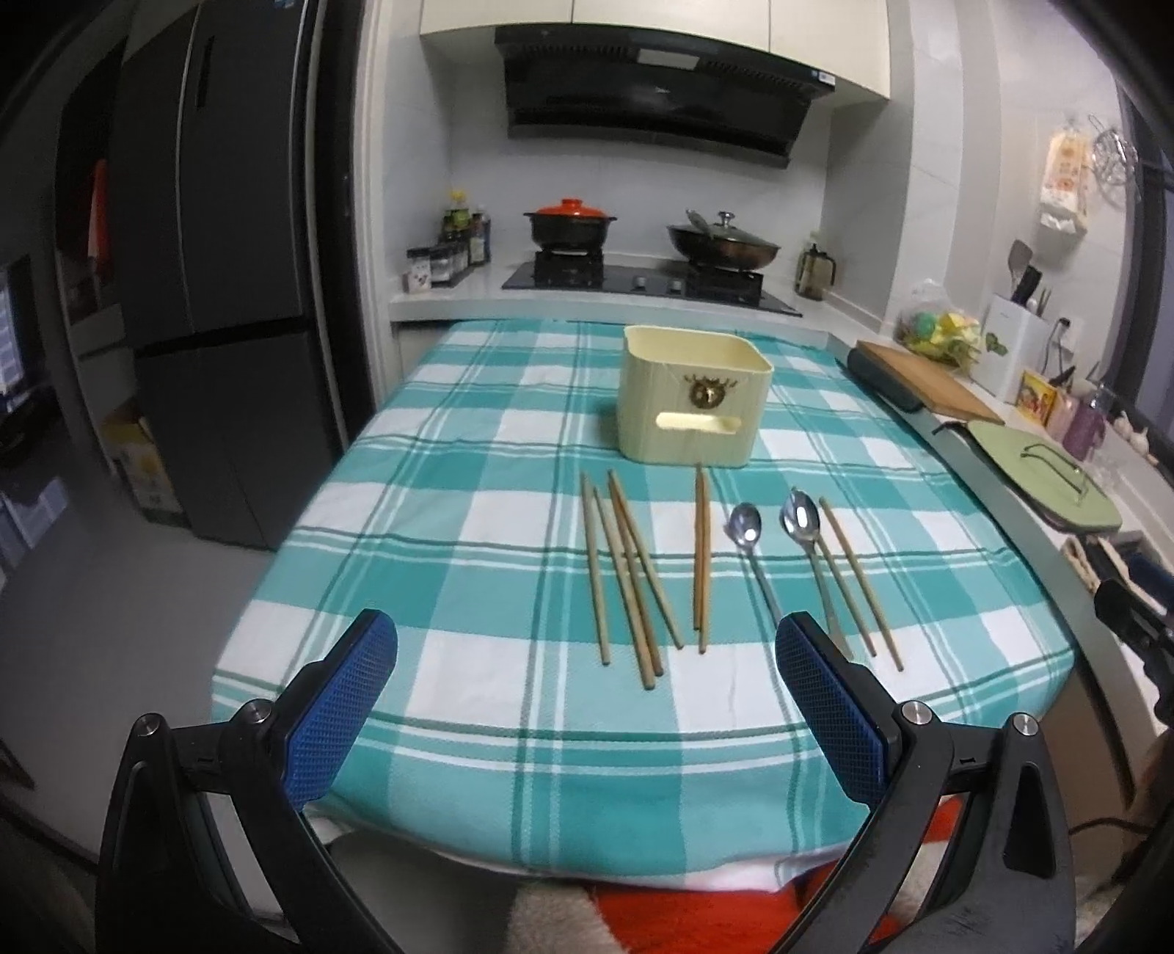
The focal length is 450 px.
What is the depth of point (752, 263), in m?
1.029
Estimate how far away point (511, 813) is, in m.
0.204
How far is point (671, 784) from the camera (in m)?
0.225
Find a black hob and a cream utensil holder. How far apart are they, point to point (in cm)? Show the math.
Black hob: pixel (569, 273), depth ≈ 107.8 cm
Cream utensil holder: pixel (690, 389), depth ≈ 45.5 cm
Gap across the image ≈ 47.1 cm
Depth gap = 107.8 − 45.5 = 62.3 cm
Straight-line distance = √(gap across the image² + depth gap²) = √(47.1² + 62.3²) = 78.1 cm
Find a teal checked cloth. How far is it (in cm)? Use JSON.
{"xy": [499, 746], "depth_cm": 23.7}
